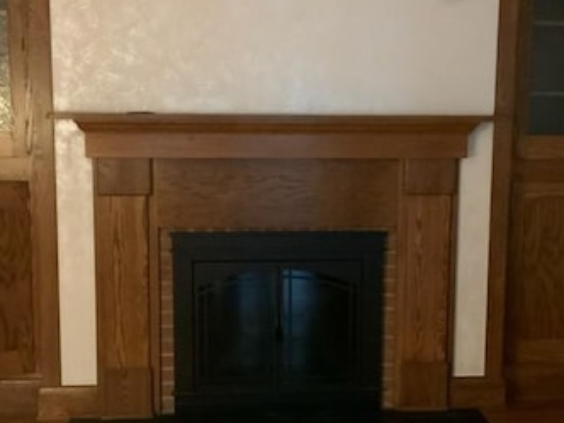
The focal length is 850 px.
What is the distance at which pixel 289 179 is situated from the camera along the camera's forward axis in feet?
11.6

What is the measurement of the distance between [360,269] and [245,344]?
59cm

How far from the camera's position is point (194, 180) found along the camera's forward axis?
3526 mm

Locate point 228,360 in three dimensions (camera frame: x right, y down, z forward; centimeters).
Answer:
(-23, 64, 365)

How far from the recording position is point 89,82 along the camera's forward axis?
3447 mm

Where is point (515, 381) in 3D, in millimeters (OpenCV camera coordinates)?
(1066, 775, 3838)

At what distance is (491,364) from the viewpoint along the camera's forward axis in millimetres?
3724

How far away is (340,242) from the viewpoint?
11.8ft

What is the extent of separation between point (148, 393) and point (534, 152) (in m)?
1.98

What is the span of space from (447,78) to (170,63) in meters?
1.14

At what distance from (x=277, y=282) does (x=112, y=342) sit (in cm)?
73

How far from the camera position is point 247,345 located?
3645mm

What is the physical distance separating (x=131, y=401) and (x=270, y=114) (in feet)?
4.40

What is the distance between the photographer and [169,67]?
11.3ft

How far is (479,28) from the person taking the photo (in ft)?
11.5

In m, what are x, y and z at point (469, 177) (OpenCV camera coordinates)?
(0.80, -0.14, 3.60)

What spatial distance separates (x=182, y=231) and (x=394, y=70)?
1107 millimetres

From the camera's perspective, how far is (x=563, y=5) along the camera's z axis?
3.71 metres
